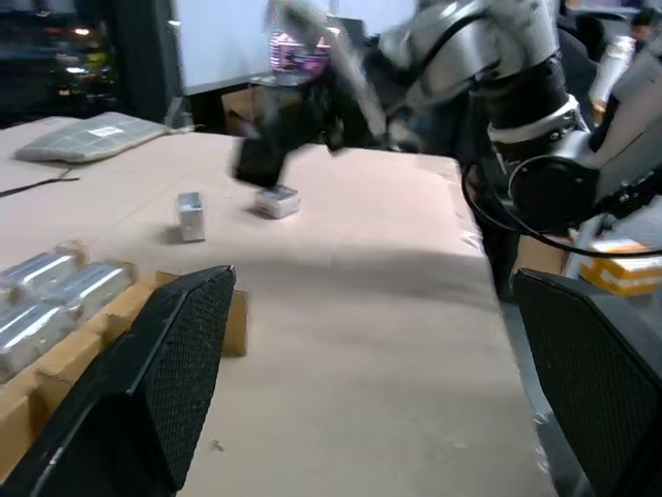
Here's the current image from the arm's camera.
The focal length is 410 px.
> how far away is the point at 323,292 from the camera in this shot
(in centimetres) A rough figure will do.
34 centimeters
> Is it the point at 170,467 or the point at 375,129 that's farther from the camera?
the point at 375,129
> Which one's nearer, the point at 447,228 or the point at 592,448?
the point at 592,448
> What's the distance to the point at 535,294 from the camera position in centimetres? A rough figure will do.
9 centimeters
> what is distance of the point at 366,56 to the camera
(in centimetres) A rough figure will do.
29 centimeters
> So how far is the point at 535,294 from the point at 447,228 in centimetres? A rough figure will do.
39 centimeters
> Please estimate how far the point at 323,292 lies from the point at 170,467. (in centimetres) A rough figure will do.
27 centimeters
